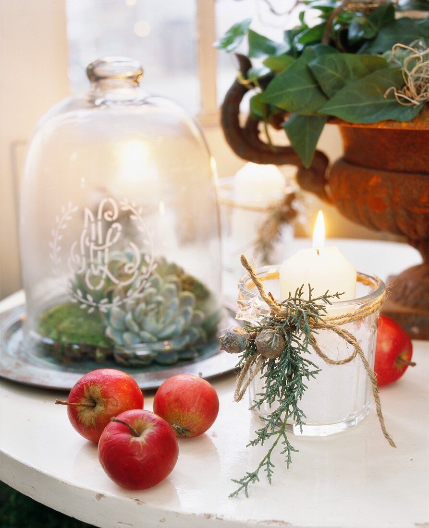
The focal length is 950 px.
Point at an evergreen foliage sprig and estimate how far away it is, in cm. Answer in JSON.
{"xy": [283, 375], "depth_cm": 63.8}
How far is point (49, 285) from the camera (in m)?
0.86
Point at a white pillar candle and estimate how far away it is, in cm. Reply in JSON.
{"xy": [329, 380], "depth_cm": 69.2}
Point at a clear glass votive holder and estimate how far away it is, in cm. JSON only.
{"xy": [332, 381], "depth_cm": 69.3}
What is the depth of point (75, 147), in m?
0.83
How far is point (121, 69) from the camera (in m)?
0.82
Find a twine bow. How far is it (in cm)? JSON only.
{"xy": [319, 325], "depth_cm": 65.0}
